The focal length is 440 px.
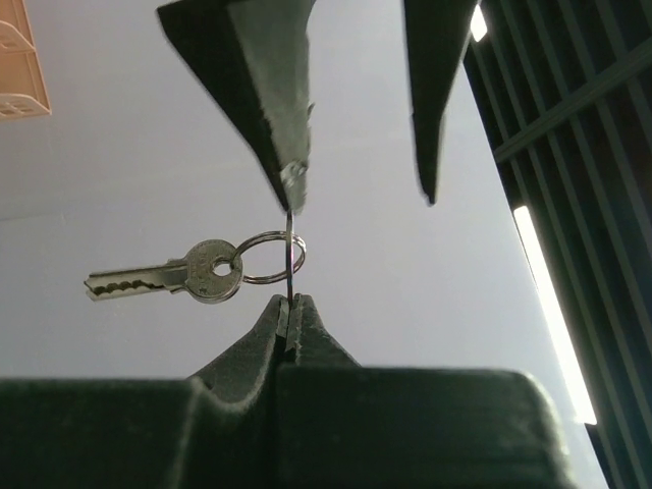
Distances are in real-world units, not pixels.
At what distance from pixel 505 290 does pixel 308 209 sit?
0.364 m

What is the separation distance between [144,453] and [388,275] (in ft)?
2.315

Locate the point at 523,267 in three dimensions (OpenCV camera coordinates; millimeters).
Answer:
(342, 40, 774)

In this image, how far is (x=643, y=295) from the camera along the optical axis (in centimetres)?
288.4

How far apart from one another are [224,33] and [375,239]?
613 mm

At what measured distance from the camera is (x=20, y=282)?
0.610 m

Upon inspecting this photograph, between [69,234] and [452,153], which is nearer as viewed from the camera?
[69,234]

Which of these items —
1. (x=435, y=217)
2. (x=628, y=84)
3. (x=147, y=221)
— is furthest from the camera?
(x=628, y=84)

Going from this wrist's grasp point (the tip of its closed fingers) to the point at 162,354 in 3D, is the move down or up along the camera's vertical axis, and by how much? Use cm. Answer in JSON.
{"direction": "down", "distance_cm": 14.1}

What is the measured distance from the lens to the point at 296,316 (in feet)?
0.380

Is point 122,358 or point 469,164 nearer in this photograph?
point 122,358

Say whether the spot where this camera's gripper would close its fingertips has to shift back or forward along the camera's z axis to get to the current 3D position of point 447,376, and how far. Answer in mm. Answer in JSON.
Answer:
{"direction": "back", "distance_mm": 115}

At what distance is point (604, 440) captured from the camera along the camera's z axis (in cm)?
313.6

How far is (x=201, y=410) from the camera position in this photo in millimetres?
39

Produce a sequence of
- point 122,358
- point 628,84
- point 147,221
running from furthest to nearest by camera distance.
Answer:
point 628,84 → point 147,221 → point 122,358

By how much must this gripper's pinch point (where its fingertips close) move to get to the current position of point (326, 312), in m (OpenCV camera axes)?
(0.012, 0.087, 0.547)

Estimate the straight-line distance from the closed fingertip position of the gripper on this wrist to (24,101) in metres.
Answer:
0.523

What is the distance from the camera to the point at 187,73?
2.396ft

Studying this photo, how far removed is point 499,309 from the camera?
74.9cm

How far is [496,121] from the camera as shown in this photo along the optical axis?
11.892 feet

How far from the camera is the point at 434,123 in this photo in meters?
0.136

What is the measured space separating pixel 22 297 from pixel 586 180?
3496 millimetres

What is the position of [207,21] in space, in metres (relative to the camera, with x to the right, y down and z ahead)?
(-0.036, -0.066, 0.131)

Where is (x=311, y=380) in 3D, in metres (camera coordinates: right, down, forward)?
(-0.001, 0.011, 0.034)

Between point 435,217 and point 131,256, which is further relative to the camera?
point 435,217

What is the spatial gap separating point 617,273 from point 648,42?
1.468 m
